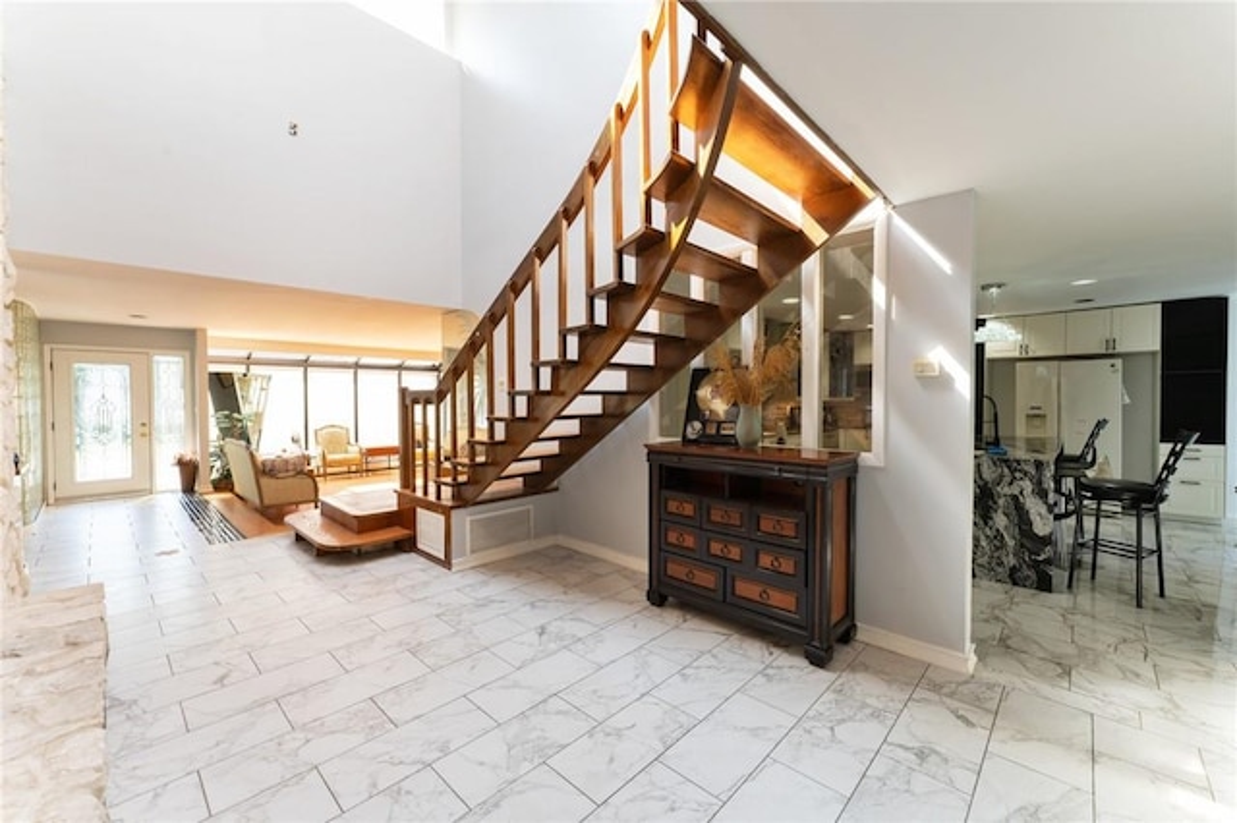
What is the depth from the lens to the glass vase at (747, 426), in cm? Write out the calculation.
Edges: (748, 404), (747, 448)
Actual span parallel to the image plane ≈ 26.2 cm
Apparent span = sqrt((748 - 747)^2 + (448 - 404)^2) = 44 px
Focal length ≈ 510 px
Distance from the camera = focal length * actual span / apparent span = 510 * 26.2 / 44 = 303.7 cm
